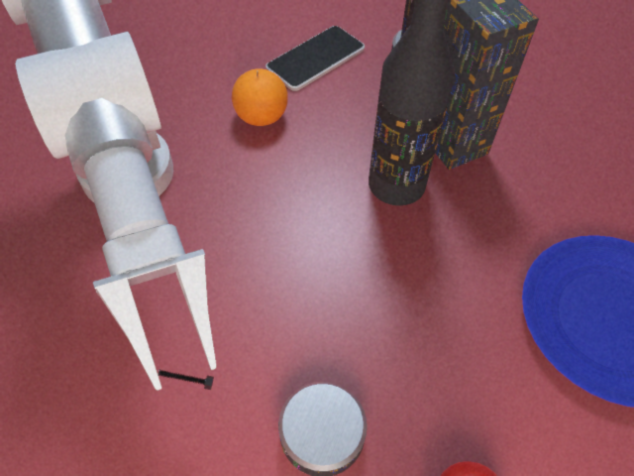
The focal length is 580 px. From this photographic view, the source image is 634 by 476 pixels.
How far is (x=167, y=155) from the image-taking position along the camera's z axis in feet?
2.44

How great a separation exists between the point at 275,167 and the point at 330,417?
0.35m

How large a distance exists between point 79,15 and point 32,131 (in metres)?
0.34

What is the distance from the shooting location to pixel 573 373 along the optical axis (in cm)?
60.3

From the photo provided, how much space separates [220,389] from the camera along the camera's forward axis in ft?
1.99

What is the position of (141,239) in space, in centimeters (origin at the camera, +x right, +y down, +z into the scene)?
(-14.5, 0.1, 47.9)

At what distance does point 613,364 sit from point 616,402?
5.0 centimetres

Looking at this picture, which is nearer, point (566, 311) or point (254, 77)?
point (566, 311)

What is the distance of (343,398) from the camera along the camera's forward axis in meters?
0.57

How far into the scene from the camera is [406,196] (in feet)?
2.39

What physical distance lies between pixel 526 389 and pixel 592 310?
12.8 cm

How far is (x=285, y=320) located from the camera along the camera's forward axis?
65.2cm

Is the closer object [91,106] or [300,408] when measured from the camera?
[91,106]

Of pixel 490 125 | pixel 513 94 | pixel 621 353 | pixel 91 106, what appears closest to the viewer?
pixel 91 106

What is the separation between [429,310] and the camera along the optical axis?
660 mm

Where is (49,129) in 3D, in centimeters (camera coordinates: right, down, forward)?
(-22.7, -9.2, 49.1)

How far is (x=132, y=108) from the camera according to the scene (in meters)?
0.51
